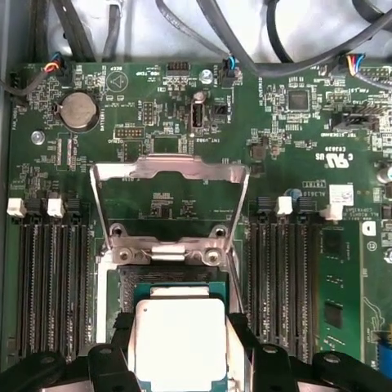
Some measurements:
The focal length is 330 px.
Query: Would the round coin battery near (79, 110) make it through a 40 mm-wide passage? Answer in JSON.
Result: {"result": true}
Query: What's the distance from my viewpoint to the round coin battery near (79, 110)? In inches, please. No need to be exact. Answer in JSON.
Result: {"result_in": 7}
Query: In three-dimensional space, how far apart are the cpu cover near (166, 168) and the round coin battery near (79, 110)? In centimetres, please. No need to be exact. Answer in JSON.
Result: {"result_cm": 6}
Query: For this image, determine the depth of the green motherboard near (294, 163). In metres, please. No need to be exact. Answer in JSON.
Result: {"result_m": 0.18}
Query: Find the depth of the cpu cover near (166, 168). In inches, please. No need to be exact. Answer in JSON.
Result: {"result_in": 7}
